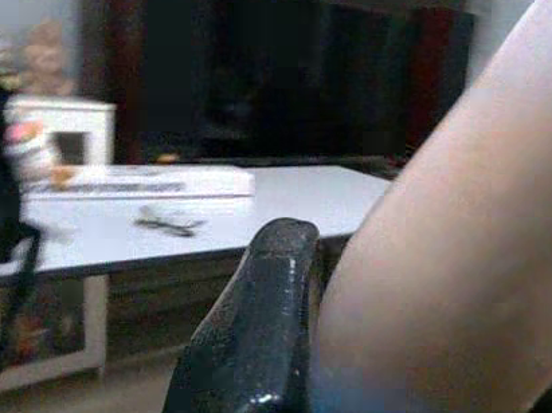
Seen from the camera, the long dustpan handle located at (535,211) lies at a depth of 7 cm.
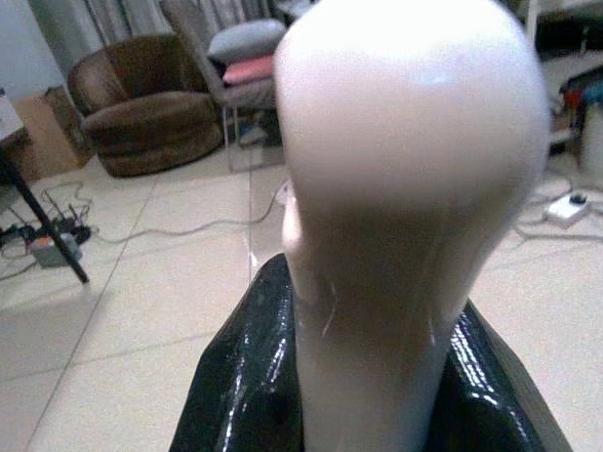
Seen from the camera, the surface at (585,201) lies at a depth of 113 cm.
